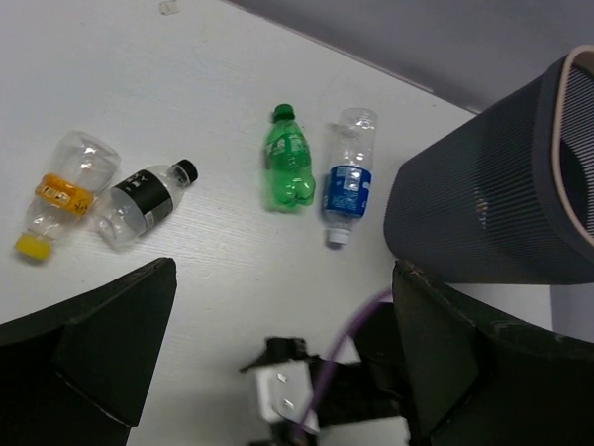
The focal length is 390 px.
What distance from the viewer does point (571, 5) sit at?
58.6cm

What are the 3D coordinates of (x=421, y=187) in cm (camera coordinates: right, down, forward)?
(18.8, -5.3, 58.8)

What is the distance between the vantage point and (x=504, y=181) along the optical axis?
0.435 m

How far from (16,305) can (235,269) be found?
251 millimetres

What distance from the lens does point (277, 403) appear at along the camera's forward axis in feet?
0.979

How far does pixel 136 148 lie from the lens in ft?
1.673

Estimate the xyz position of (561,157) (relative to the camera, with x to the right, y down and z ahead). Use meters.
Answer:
(0.405, -0.101, 0.589)

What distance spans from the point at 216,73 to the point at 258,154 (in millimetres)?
136

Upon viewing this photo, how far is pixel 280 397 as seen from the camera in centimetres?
30.1

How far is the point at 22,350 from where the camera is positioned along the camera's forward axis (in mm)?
67

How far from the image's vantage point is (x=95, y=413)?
92mm

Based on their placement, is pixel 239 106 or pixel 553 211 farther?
pixel 239 106

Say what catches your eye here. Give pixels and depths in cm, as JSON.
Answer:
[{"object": "blue label", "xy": [348, 179], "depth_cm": 57.0}, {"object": "yellow cap", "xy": [33, 246], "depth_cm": 41.1}, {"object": "bin", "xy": [502, 209], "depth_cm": 43.7}]

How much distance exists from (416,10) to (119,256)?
0.581 meters

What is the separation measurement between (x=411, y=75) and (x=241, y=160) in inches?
16.51

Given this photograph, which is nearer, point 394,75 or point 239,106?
point 239,106

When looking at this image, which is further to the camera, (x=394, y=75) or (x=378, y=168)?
(x=394, y=75)

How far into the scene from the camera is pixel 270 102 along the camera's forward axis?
0.609 metres
